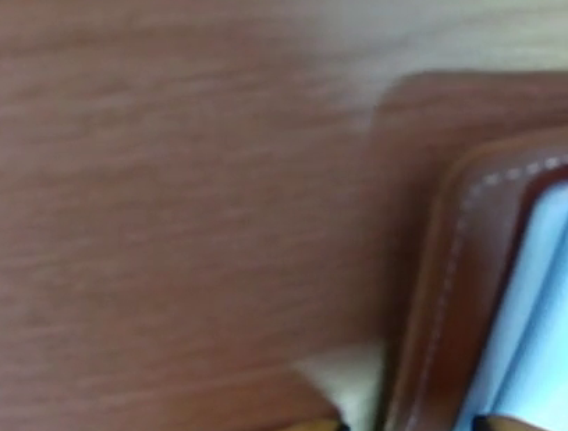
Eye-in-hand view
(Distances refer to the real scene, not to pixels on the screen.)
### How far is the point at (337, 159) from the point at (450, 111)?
Approx. 1.4 cm

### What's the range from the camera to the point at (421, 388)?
Approx. 8.0 cm

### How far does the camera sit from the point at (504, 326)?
Approx. 7.6 cm

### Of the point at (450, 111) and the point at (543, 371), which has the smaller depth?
The point at (450, 111)

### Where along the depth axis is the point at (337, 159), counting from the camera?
Approx. 6.0 cm

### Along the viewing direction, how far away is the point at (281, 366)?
Approx. 7.8 cm

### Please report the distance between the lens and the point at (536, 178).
Approx. 6.2 cm

